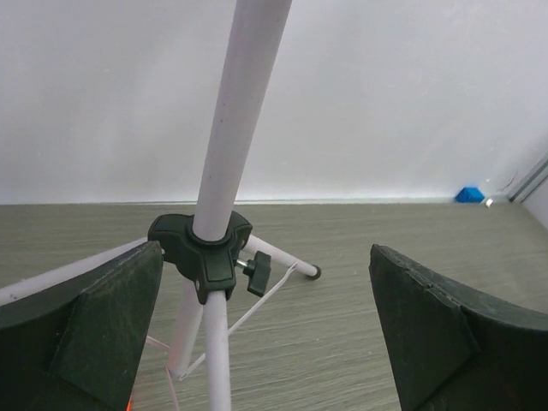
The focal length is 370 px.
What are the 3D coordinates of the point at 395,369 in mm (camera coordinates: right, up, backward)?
(40, -54, -121)

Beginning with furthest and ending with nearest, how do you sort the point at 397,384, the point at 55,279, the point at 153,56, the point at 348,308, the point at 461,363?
the point at 348,308 > the point at 153,56 > the point at 55,279 > the point at 397,384 > the point at 461,363

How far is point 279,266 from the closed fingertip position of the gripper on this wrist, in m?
0.38

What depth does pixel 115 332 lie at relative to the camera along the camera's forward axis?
10.5 cm

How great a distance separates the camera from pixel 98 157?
48.0cm

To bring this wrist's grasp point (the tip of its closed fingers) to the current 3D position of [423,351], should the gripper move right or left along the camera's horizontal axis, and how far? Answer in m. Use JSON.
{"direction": "right", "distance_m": 0.045}

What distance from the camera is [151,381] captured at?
1.210 feet

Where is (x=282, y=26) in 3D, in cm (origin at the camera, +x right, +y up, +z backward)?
(0.3, 6.6, -13.7)

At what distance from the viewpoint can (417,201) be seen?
0.76m

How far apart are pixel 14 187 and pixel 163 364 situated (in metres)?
0.30

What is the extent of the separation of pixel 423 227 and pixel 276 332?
0.38m

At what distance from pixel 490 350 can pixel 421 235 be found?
641 millimetres

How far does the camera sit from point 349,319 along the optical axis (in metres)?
0.49

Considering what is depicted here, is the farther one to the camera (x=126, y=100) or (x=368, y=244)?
(x=368, y=244)

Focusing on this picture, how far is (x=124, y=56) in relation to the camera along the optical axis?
1.332 feet

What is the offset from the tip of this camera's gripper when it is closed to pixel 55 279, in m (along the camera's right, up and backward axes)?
(-0.152, -0.034, -0.111)

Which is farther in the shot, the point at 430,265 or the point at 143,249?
the point at 430,265

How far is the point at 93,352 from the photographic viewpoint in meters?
0.09

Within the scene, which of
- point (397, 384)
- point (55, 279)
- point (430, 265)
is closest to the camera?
point (397, 384)

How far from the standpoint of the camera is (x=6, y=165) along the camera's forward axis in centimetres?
44.8

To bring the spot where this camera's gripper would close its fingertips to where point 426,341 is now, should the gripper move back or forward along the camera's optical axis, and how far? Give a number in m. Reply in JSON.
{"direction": "back", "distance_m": 0.052}

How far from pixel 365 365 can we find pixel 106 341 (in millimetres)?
414

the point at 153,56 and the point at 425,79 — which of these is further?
the point at 425,79

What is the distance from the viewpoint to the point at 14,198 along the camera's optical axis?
0.48m

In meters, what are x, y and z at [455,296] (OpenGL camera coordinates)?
(0.044, -0.022, -0.090)

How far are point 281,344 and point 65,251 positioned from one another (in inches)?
11.20

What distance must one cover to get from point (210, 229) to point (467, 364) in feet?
0.48
